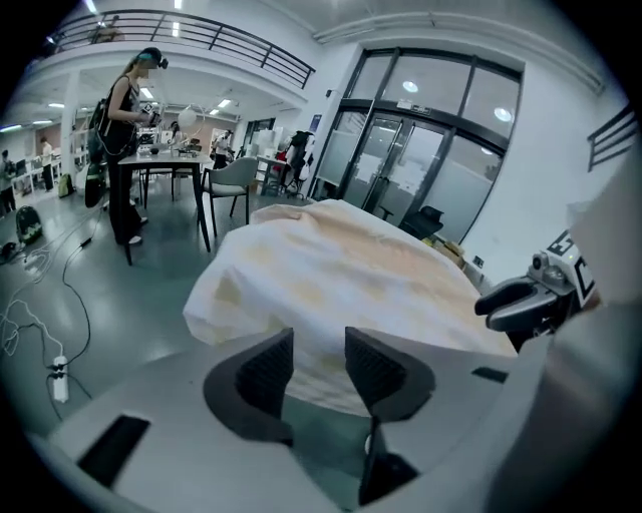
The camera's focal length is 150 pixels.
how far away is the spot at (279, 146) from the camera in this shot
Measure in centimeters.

370.3 centimeters

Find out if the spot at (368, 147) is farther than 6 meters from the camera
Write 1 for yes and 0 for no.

0

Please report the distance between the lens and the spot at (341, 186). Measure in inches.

129.5 inches

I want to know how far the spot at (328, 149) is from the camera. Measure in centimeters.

341.6 centimeters

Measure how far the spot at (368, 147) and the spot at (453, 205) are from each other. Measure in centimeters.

201.9 centimeters

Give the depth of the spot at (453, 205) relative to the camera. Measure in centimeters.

197.0 centimeters

